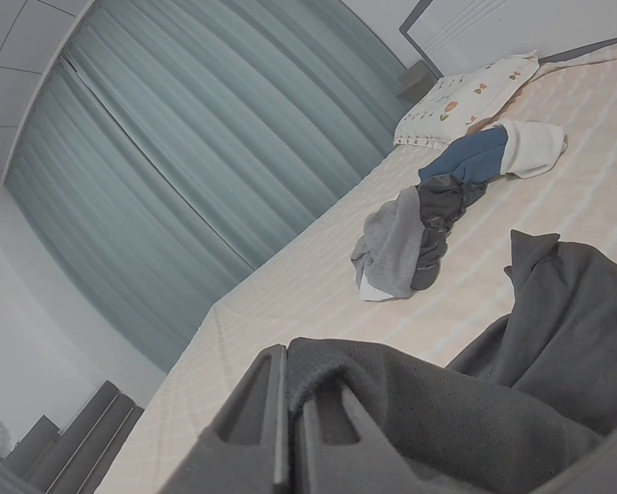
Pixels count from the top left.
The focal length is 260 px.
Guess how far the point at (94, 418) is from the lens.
Maybe 150 centimeters.
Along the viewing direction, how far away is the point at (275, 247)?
It's roughly 178 centimeters from the lens.
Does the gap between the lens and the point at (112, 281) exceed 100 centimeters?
yes
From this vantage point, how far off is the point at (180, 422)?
Roughly 63 centimeters.
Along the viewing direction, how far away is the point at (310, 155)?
156 centimeters.
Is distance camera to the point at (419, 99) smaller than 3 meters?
yes
